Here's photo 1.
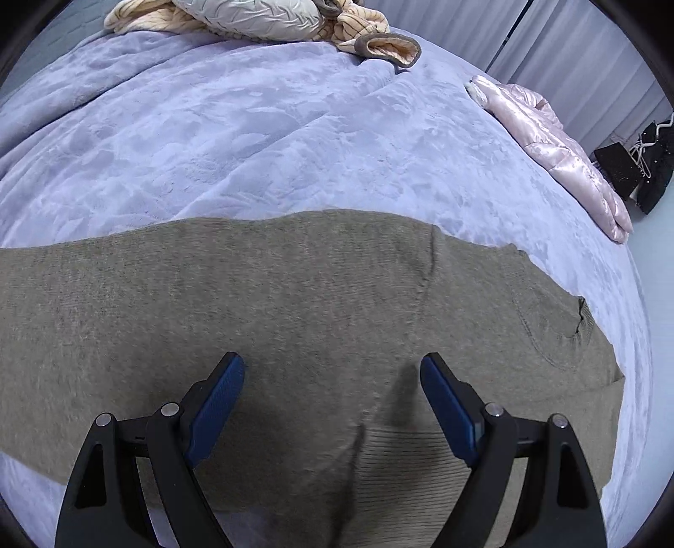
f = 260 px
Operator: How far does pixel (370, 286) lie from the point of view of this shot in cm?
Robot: 13.2 centimeters
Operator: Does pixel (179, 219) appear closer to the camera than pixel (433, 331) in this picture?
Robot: yes
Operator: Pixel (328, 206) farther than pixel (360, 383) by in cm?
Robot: 3.8 centimeters
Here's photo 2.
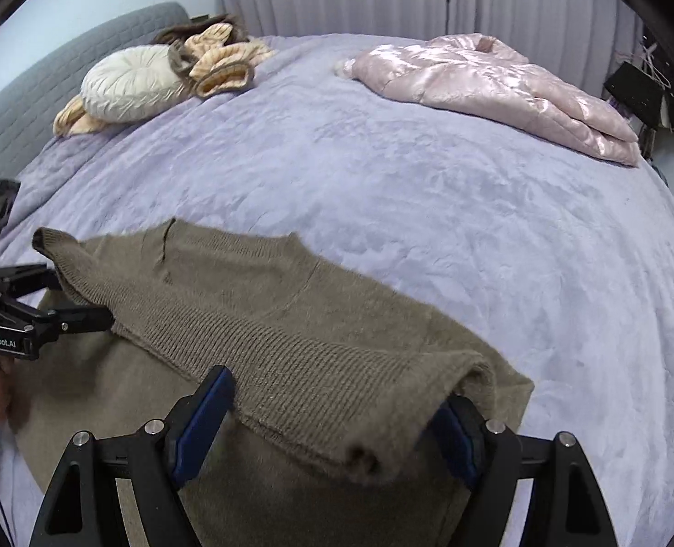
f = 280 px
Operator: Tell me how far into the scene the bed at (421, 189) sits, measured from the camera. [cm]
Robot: 22.7 centimeters
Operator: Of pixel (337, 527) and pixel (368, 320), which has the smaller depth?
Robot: pixel (337, 527)
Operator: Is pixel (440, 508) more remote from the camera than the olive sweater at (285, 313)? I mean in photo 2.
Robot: no
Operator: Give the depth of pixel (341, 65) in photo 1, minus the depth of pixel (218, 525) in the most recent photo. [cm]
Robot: 21.3 centimeters
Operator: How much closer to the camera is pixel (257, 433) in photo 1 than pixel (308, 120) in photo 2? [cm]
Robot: 24.1 centimeters
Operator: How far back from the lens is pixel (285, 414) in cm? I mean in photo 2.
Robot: 10.5 centimeters
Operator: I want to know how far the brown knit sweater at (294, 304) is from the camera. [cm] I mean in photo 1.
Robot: 11.6 centimeters
